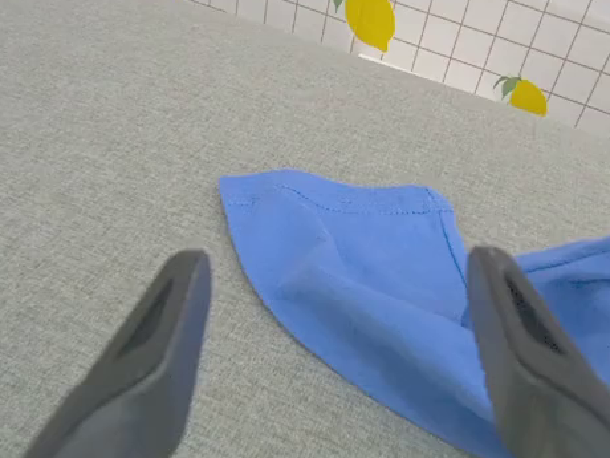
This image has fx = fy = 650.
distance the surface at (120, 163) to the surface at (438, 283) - 153 mm.
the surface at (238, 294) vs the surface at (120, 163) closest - The surface at (238, 294).
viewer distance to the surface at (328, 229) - 269 mm.
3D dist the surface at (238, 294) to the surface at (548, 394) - 171 mm.
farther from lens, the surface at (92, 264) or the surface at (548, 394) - The surface at (92, 264).
